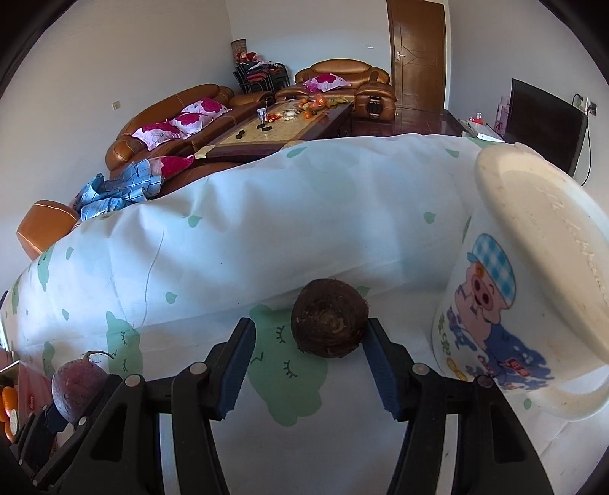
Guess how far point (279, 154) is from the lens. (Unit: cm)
about 14.3 cm
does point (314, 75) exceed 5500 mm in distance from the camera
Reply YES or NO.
NO
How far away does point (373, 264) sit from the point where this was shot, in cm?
about 13.1 cm
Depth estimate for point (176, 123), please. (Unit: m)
about 1.765 m
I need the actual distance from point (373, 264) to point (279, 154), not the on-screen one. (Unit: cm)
about 9.3 cm
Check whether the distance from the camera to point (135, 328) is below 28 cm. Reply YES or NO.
YES
